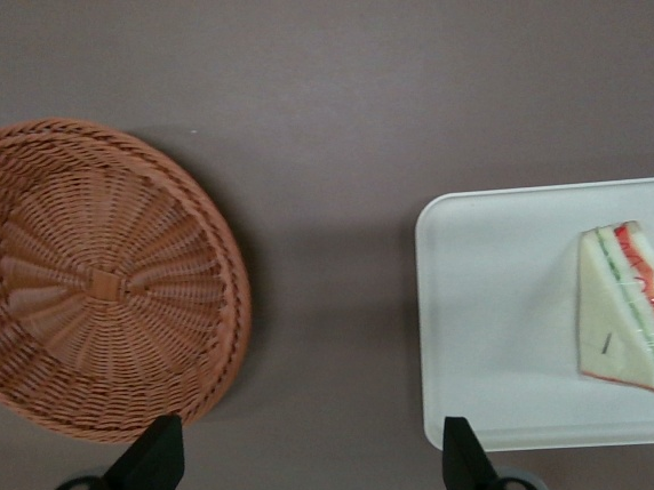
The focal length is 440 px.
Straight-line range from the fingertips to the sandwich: 0.303 metres.
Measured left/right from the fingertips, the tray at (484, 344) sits 0.145 metres right.
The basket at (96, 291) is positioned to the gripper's left.
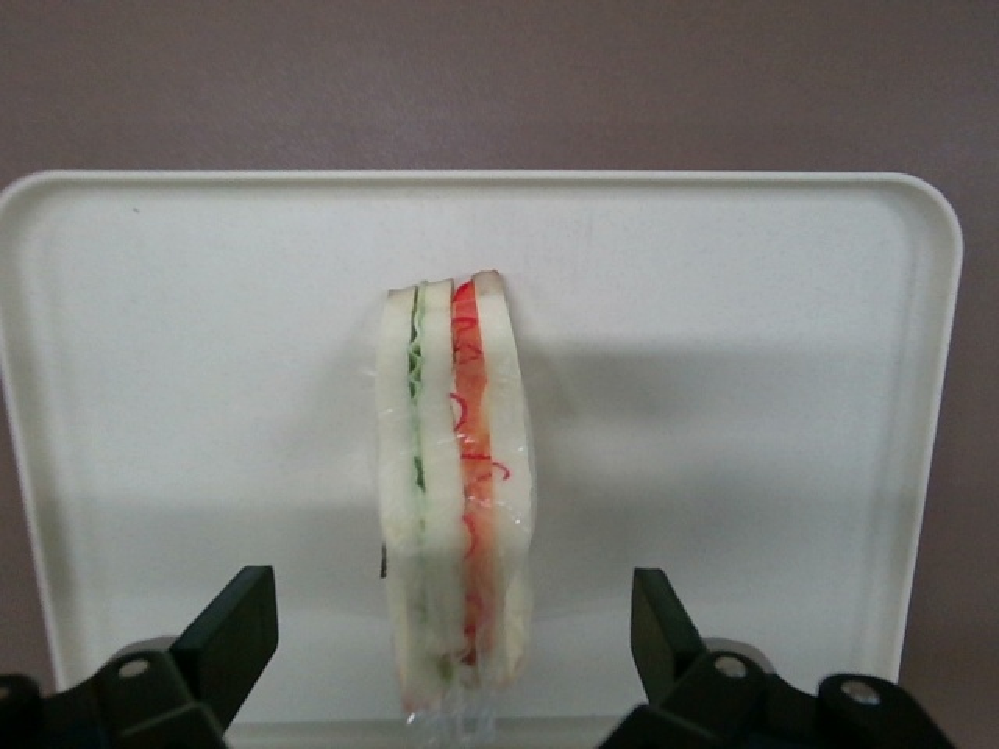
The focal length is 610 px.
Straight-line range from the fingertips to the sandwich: 0.029 metres.
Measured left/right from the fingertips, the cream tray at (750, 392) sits 0.118 metres right.
